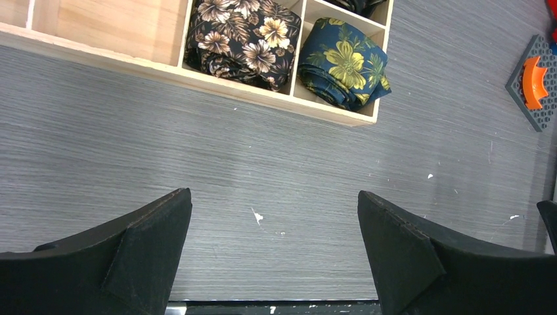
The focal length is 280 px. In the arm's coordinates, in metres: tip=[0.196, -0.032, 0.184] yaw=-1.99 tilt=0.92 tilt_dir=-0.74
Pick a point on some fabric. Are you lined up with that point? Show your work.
Fabric: at (244, 31)
Going straight down, the gripper lands at: (215, 173)
Error right in the picture ≈ 0.011 m
Error up in the picture ≈ 0.125 m
Picture right, in the arm's axes = (cos(yaw), sin(yaw)) = (cos(-1.99), sin(-1.99)) = (-0.407, -0.913)
Picture up, in the arm's axes = (-sin(yaw), cos(yaw)) = (0.913, -0.407)
Move = error right × picture right + error up × picture up = 0.011 × (-0.407, -0.913) + 0.125 × (0.913, -0.407) = (0.110, -0.061) m
Target = tip + move = (0.196, -0.032) + (0.110, -0.061) = (0.306, -0.093) m
Distance to move = √(0.110² + (-0.061)²) = 0.126 m
Lined up (within 0.02 m)? 0.126 ≥ 0.02, so no
